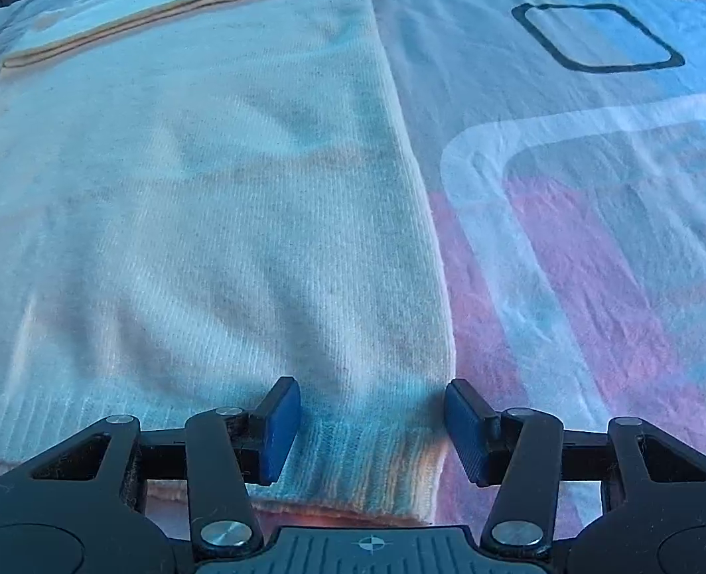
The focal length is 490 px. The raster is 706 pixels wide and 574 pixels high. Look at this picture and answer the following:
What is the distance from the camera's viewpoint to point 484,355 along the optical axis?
0.560 ft

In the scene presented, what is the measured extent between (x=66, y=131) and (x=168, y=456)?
0.983 ft

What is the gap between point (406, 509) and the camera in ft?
0.451

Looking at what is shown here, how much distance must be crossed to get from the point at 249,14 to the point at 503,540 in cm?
40.5

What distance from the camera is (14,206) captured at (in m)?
0.251

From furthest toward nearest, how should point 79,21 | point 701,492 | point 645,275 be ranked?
point 79,21 > point 645,275 > point 701,492

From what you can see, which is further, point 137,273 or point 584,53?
point 584,53

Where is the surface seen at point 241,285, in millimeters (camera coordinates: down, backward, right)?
(0, -196, -45)

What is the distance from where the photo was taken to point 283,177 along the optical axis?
0.230m

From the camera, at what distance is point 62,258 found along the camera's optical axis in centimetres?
21.6

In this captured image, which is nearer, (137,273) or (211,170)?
(137,273)

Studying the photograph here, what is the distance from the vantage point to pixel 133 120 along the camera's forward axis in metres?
0.282

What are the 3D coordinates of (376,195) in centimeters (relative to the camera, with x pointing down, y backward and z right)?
(-4.0, -21.7, 1.0)

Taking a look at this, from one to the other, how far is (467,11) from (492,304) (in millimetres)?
264

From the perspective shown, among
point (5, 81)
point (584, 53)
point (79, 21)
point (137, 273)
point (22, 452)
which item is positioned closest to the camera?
point (22, 452)

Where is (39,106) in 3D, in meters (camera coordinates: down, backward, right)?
(-0.145, -0.328, -0.259)

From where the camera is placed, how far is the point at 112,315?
191 millimetres

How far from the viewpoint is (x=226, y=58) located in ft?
1.028

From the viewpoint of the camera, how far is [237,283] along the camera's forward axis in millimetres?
196

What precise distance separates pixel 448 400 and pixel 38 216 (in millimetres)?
243

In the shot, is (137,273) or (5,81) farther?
(5,81)

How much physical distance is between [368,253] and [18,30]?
0.656 metres

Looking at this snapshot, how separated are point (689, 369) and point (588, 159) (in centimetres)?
11.7
